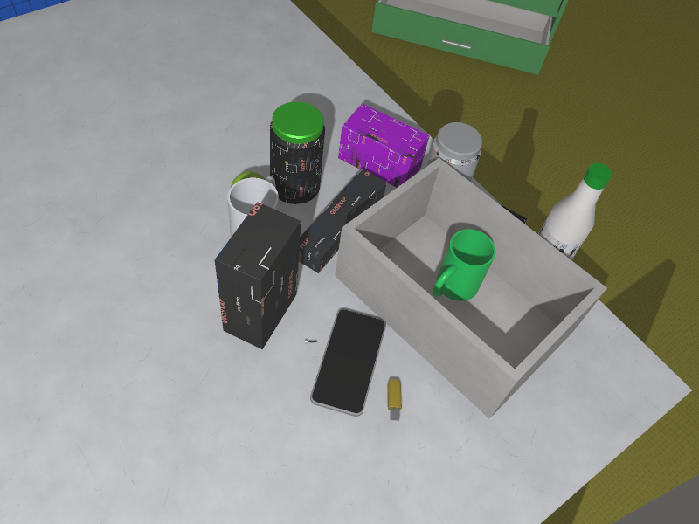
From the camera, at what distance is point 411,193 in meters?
0.965

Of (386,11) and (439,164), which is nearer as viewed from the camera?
(439,164)

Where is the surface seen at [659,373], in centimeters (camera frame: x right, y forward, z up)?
(44.3, 95.5, -15.9)

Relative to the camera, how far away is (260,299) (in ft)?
2.637

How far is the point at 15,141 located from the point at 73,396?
470 mm

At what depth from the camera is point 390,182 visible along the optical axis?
1103mm

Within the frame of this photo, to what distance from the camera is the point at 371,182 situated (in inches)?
41.57

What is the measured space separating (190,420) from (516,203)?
1603 mm

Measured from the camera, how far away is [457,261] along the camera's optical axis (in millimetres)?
919

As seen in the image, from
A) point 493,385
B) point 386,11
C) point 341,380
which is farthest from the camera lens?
point 386,11

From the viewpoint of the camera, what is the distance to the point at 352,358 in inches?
35.91

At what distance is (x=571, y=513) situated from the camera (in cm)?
165.1

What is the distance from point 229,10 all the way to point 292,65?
19.9cm

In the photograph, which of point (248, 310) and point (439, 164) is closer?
point (248, 310)

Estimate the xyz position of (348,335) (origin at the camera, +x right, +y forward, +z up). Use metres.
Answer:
(-0.002, 0.931, -0.103)

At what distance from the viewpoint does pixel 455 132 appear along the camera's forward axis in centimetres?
100.4

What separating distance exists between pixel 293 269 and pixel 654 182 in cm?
184.8

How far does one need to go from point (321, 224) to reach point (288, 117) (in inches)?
6.44

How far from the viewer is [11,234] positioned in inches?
38.60

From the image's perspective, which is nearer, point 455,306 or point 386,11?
point 455,306

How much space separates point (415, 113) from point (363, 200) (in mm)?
1449

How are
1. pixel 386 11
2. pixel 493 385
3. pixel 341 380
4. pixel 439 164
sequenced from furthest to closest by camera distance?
pixel 386 11 > pixel 439 164 > pixel 341 380 > pixel 493 385

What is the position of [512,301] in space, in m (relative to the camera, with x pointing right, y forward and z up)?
(0.243, 0.996, -0.059)
